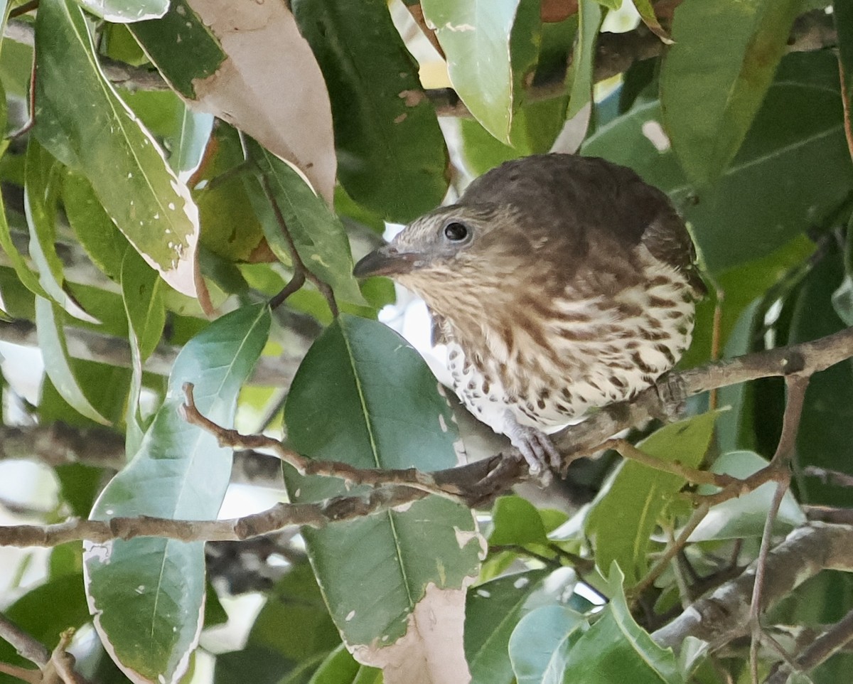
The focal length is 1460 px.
What distance is the brown bird seen at column 551, row 290 from the camera at (inches)? Answer in JSON.
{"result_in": 22.9}
The leaf with holes seen at column 384, row 547 is how far from the camera (inches)? Answer in JSON.
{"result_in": 18.4}
Find the depth of the spot at column 54, row 436. Give it in inches. Answer in JSON.
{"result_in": 23.2}
